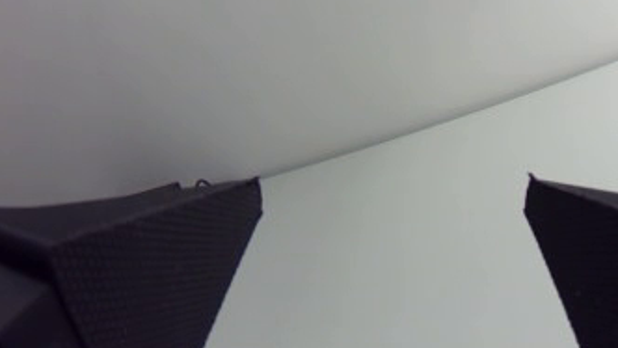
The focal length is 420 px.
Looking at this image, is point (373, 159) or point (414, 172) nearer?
point (414, 172)

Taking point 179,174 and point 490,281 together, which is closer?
point 490,281

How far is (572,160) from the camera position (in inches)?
17.02

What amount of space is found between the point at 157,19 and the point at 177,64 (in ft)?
0.331

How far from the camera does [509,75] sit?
710mm

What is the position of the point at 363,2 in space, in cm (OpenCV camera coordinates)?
(9.3, -30.2, 70.2)

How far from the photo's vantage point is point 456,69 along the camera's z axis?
2.371ft

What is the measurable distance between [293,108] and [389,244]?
417mm

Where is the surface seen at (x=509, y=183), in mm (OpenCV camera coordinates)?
(234, 18, 464)

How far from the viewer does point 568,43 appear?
0.662 m

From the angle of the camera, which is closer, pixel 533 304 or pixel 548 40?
pixel 533 304

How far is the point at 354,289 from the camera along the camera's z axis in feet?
1.360

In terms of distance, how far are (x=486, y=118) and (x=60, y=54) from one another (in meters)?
0.945

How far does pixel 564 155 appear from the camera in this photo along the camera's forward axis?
1.488 feet

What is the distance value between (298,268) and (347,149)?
1.249 feet

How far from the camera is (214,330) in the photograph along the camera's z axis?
0.432 meters

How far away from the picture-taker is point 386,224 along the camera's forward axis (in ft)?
1.668

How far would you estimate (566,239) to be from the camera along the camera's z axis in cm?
8.3

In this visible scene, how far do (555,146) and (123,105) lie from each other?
0.840 m

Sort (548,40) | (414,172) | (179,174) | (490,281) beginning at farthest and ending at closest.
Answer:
(179,174), (548,40), (414,172), (490,281)

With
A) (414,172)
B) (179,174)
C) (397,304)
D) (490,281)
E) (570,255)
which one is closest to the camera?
(570,255)

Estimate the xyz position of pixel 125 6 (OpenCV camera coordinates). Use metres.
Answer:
(-0.400, -0.322, 0.783)

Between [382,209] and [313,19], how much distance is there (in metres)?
0.383
